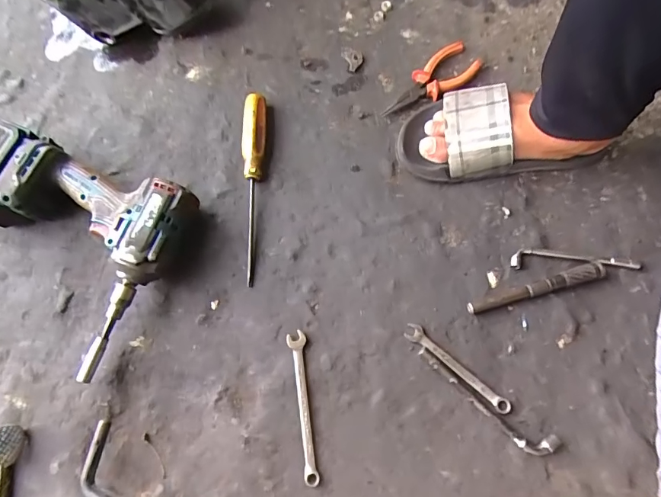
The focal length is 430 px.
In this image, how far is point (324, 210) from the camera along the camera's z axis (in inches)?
21.30

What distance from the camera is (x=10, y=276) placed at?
52.2 cm

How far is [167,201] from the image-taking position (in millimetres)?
476

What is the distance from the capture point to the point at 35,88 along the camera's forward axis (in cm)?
59.7

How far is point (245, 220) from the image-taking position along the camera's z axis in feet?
1.746

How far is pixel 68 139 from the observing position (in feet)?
1.884

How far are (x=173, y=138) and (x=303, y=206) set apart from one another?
0.196 meters

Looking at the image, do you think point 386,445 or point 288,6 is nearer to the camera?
point 386,445

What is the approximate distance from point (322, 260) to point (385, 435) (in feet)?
0.685

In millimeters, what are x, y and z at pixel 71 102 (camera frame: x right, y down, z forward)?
(-355, -200, 596)

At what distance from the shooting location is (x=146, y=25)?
0.578 m

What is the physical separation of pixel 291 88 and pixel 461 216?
11.11 inches

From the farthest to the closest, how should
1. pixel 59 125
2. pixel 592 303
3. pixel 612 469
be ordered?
pixel 59 125, pixel 592 303, pixel 612 469

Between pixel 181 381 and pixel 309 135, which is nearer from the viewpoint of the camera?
pixel 181 381

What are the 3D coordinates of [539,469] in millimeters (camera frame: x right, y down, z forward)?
(222, 235, 461)

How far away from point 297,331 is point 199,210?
0.189 m

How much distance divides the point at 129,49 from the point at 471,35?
49.0cm

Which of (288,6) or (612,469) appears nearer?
(612,469)

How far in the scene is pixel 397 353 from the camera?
495 millimetres

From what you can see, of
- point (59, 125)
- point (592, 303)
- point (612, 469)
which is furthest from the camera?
point (59, 125)

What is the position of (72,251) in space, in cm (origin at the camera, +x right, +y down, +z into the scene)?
(-31.3, 0.4, 52.8)

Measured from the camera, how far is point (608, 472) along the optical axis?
46.2 centimetres

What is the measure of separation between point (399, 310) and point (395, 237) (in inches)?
3.51
